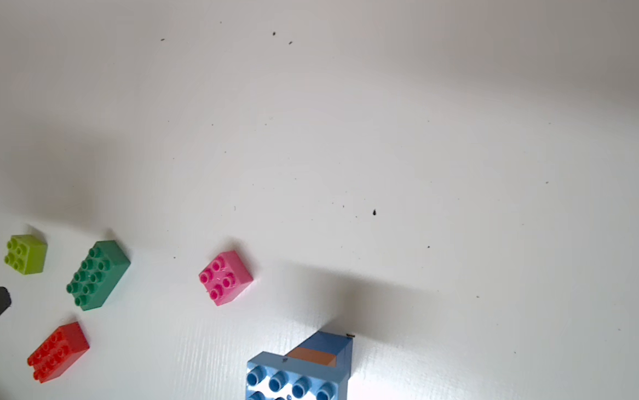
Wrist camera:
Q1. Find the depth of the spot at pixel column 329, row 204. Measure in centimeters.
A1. Roughly 29.4 centimeters.

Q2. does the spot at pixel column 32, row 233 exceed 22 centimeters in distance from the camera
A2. Yes.

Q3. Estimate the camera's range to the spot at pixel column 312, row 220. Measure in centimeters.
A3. Roughly 29.8 centimeters.

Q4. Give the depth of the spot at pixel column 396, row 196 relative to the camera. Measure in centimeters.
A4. Roughly 27.5 centimeters.

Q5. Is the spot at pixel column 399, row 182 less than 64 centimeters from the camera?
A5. Yes.

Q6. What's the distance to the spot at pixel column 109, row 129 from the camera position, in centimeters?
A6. Roughly 38.2 centimeters.

